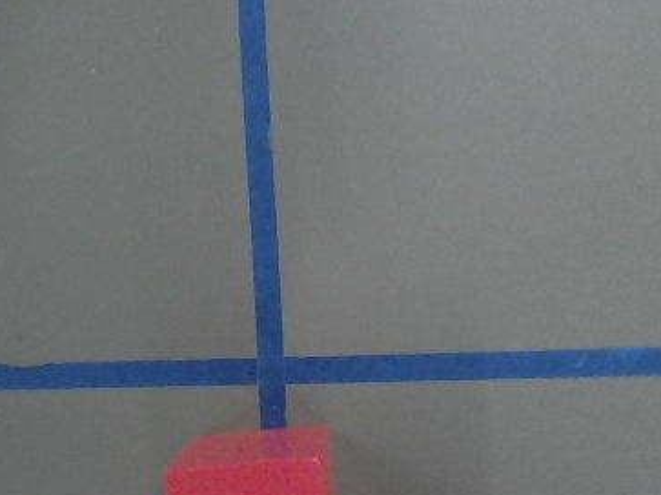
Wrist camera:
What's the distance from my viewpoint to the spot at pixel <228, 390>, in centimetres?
approx. 32.1 cm

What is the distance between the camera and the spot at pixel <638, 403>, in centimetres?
approx. 31.4 cm

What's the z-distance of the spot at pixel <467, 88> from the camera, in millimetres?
approx. 317 mm

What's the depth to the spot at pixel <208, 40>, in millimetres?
approx. 322 mm

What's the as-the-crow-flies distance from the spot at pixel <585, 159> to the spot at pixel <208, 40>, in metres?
approx. 0.148 m

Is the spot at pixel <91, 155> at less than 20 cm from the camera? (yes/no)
no

